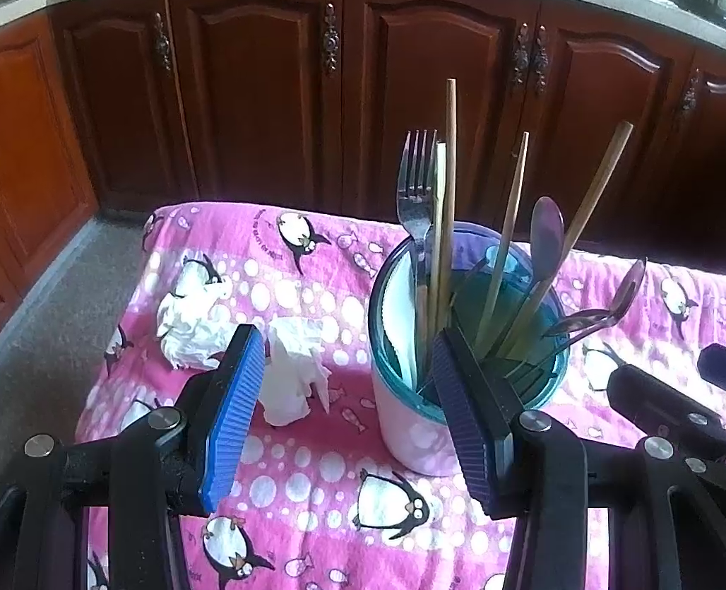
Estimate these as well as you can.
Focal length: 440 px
(1) In this picture, how far from the camera is the point at (162, 112)?
Solution: 95.1 cm
(2) How far is the point at (402, 27) from me, looking through this camera?
Solution: 75.7 cm
(3) From the camera's point of view, which is nearer: the point at (278, 546) or the point at (549, 183)?
Solution: The point at (278, 546)
(4) Distance of the point at (190, 435) from camera < 10 cm? (Y/N)
Solution: Y
(5) Quick one: depth of the point at (236, 3)?
Solution: 74.1 cm
(6) In the actual world, the point at (278, 546) is how far from the point at (402, 27)?
Solution: 87.7 cm
